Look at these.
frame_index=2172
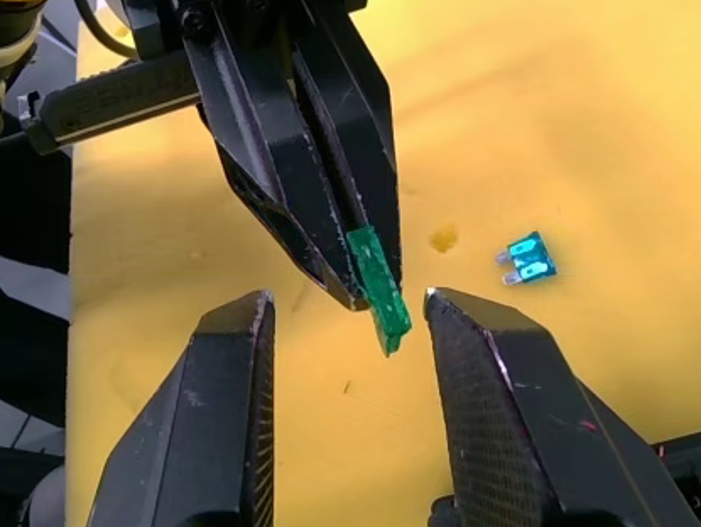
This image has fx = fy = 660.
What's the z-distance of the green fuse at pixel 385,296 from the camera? 100 mm
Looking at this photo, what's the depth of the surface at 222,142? 121 mm
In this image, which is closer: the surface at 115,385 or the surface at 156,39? The surface at 156,39
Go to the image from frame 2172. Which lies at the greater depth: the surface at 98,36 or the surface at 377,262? The surface at 98,36
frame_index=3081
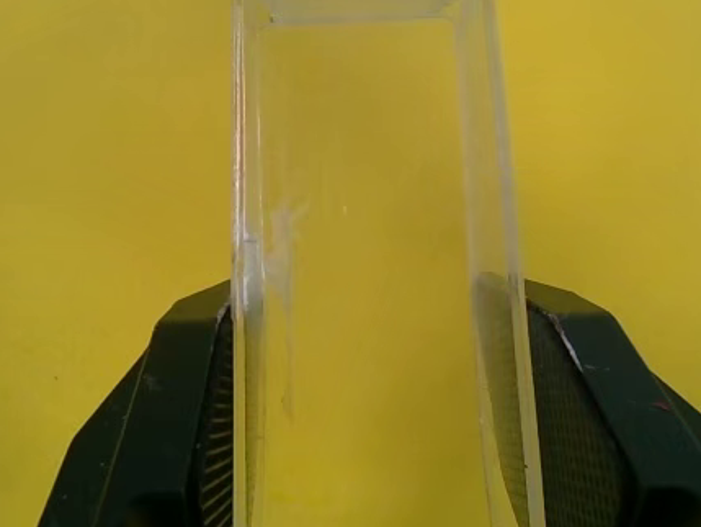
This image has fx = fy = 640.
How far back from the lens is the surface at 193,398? 66 mm
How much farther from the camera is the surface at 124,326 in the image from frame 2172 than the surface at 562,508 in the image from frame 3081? 219 mm
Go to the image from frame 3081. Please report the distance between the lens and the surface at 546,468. 77 mm
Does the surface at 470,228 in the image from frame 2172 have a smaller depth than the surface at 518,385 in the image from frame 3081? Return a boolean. False
